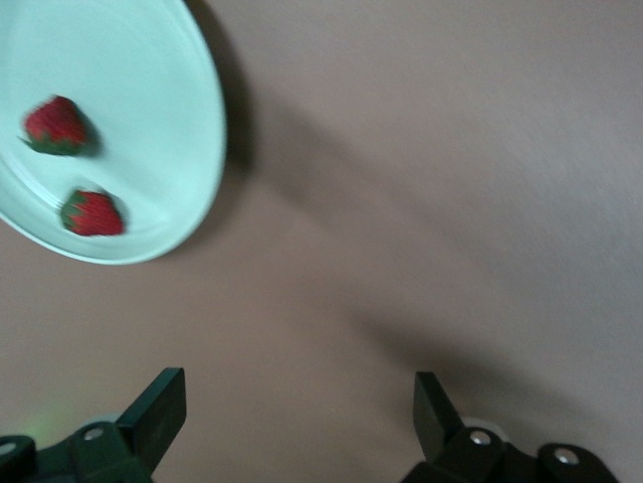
- For alignment with the red strawberry at pixel [87, 213], how much vertical motion in the tool frame does the gripper need?
- It's 7.5 cm up.
- What planar move lines the claw up with the plate at pixel [133, 60], no forward motion?
- I'd say 10.3 cm left and 16.5 cm up.
- Is the plate at pixel [133, 60] beyond where the jaws end up after a 6 cm advance along their pointing direction?
- Yes.
- Give the lateral move that would center the gripper on the red strawberry at pixel [87, 213].
- 14.3 cm left, more or less.
- In the direction the fingers point, how far is the red strawberry at pixel [87, 213] ahead of the jaws?
- 9.2 cm in the pointing direction.
